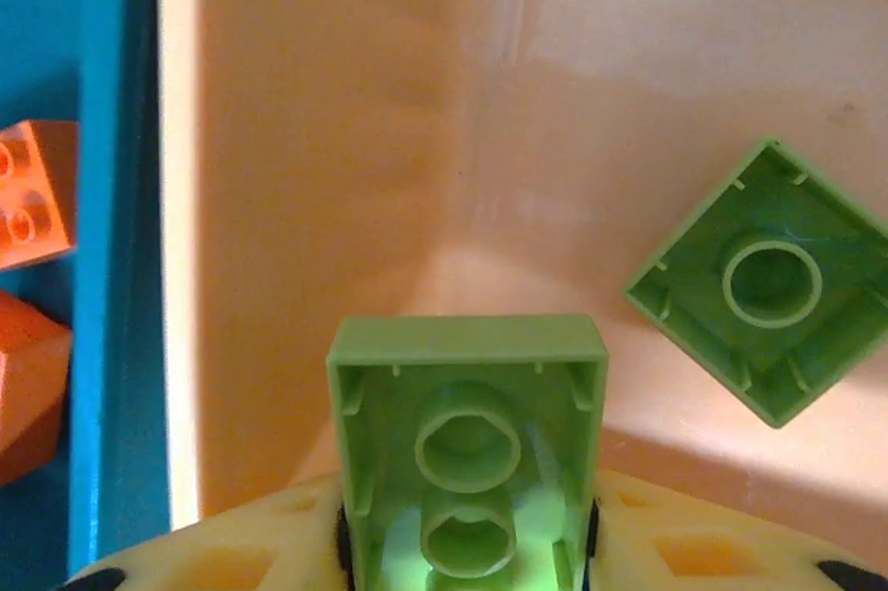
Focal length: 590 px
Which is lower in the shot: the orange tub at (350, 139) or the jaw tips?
The jaw tips.
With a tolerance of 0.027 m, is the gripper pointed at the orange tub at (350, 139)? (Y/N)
N.
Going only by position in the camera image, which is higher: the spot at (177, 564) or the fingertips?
The fingertips.
